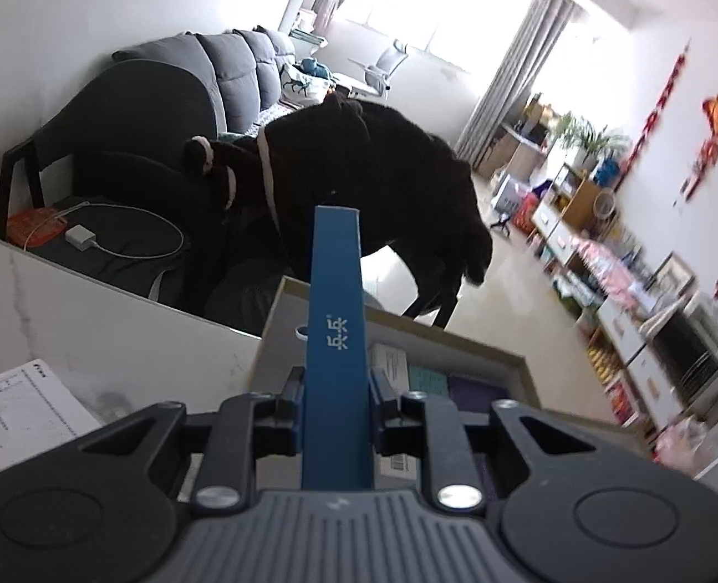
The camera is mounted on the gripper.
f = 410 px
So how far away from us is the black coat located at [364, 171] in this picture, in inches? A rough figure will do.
Close to 33 in.
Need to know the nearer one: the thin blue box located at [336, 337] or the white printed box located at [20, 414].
The thin blue box is nearer the lens.
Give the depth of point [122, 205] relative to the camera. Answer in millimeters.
Somewhere near 966 mm.
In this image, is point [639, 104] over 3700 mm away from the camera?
No
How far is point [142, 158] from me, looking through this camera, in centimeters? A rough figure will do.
Point [142, 158] sits about 91 cm away.
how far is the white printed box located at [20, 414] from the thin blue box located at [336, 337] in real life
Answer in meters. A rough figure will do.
About 0.24 m apart.
